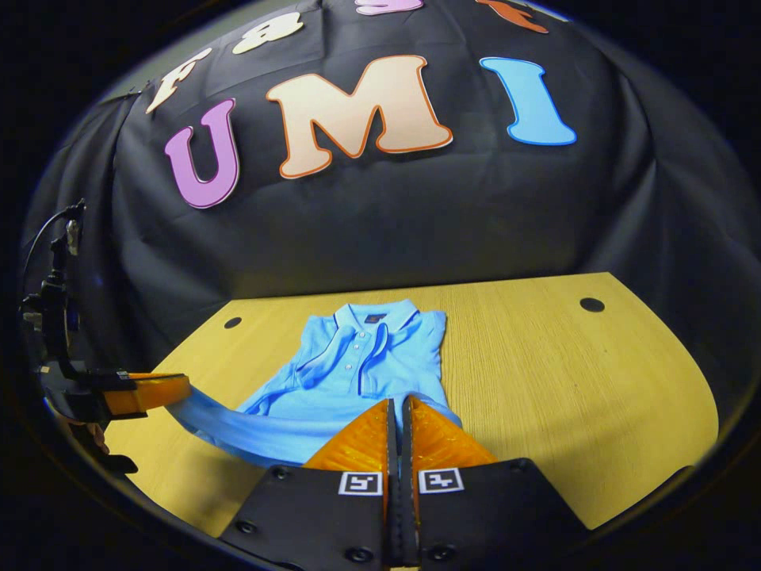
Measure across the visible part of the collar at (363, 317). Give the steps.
True span ≈ 16.3 cm
Opposite edges: (335, 320), (415, 314)
Apparent span = sqrt((415 - 335)^2 + (320 - 314)^2) = 80 px
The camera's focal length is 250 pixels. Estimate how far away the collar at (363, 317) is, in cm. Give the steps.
Depth = focal length * true span / apparent span = 250 * 16.3 / 80 = 50.9 cm
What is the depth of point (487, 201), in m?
0.456
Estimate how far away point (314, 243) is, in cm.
53.7
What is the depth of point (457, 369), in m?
0.334
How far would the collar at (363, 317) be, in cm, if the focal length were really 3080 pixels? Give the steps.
Depth = focal length * true span / apparent span = 3080 * 16.3 / 80 = 627.5 cm
